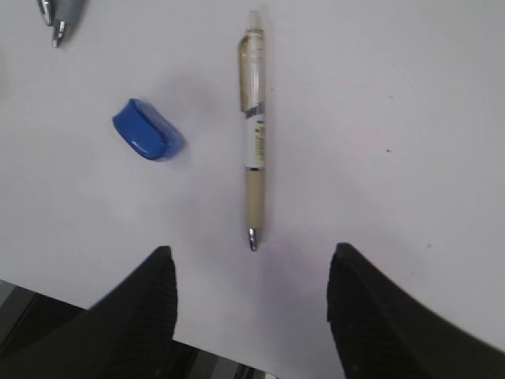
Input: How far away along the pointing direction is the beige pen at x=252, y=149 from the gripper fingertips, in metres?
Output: approximately 0.128m
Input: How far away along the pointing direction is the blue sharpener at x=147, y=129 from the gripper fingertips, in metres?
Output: approximately 0.108m
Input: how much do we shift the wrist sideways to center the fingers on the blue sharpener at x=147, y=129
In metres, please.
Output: left by 0.055m
